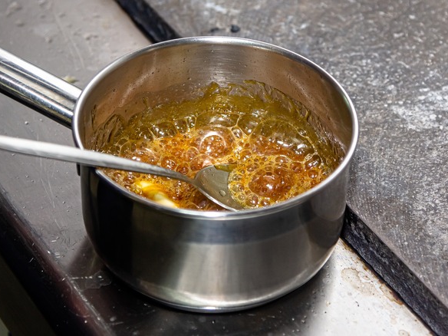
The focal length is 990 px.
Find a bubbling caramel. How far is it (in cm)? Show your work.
Pixel: (225, 139)
Endpoints: (99, 148), (338, 146)
Size in pixels = √((338 − 99)² + (148 − 146)²) = 239 px
Actual size ≈ 14.9 cm
Distance = focal length × actual size / size in pixels = 990 × 14.9 / 239 = 61.7 cm
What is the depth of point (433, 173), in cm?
64.4
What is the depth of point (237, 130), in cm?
63.7
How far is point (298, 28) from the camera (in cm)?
79.4
